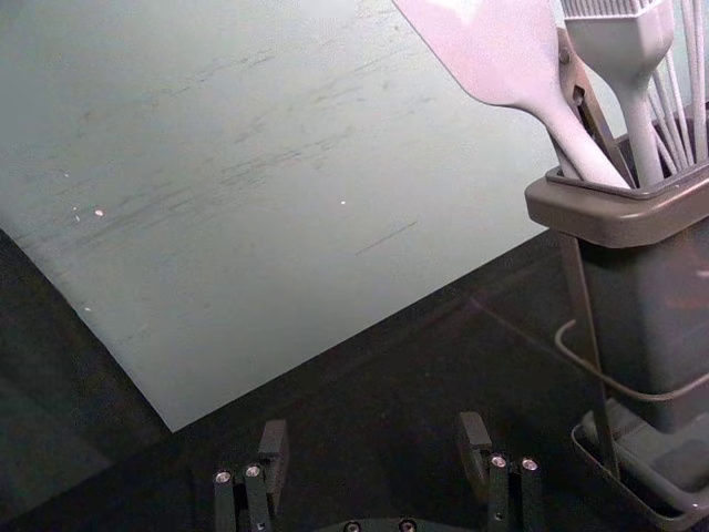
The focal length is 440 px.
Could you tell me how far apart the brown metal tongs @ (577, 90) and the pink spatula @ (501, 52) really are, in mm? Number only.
50

